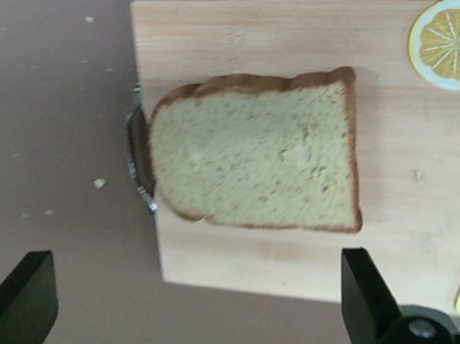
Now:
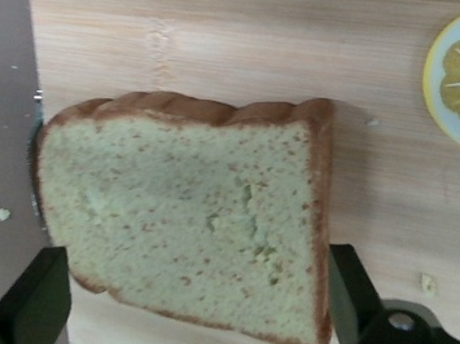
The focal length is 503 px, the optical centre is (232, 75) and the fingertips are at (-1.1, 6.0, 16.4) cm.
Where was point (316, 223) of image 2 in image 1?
[351, 144]
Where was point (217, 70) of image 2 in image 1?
[274, 56]
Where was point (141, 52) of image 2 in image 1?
[220, 49]
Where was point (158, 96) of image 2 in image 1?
[235, 77]
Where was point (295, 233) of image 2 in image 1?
[338, 153]
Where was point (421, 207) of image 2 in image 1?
[413, 127]
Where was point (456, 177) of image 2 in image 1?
[432, 106]
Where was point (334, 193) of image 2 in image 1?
[358, 126]
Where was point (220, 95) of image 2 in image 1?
[277, 71]
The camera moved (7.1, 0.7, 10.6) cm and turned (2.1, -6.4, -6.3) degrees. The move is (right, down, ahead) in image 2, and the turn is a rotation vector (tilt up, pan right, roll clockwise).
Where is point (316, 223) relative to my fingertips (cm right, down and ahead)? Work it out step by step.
Match in image 1: (351, 144)
Lens distortion: small
Corrected for the turn = (351, 144) rotated by (-2.1, 6.4, 6.3) degrees = (403, 182)
Shift in x = 403 - 316 = 87 px
Pixels from centre = 403 - 232 = 171 px
Depth = (focal length * move right - pixels from centre * move ahead) / shift = (503 * 7.1 - 171 * 10.6) / 87 = (3571.3 - 1812.6) / 87 = 1758.7 / 87 = 20.2 cm
Right of the camera = (x - centre x) * depth / focal length = (316 - 232) * 20.2 / 503 = 3.4 cm
Down from the camera = (y - centre y) * depth / focal length = (223 - 75) * 20.2 / 503 = 5.9 cm
Offset = (right, down, depth) - fingertips = (3.4, 5.9, 20.2) - (-1.1, 6.0, 16.4) = (4.5, -0.1, 3.8) cm
Would the fingertips close on that exact spot? no
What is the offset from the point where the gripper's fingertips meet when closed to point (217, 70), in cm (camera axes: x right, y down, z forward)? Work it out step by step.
Match in image 1: (274, 56)
Lens distortion: small
Corrected for the turn = (274, 56) rotated by (-2.1, 6.4, 6.3) degrees = (332, 82)
Shift in x = 332 - 217 = 115 px
Pixels from centre = 332 - 232 = 100 px
Depth = (focal length * move right - pixels from centre * move ahead) / shift = (503 * 7.1 - 100 * 10.6) / 115 = (3571.3 - 1060) / 115 = 2511.3 / 115 = 21.8 cm
Right of the camera = (x - centre x) * depth / focal length = (217 - 232) * 21.8 / 503 = -0.7 cm
Down from the camera = (y - centre y) * depth / focal length = (70 - 75) * 21.8 / 503 = -0.2 cm
Offset = (right, down, depth) - fingertips = (-0.7, -0.2, 21.8) - (-1.1, 6.0, 16.4) = (0.4, -6.2, 5.4) cm
Would the fingertips close on that exact spot? no
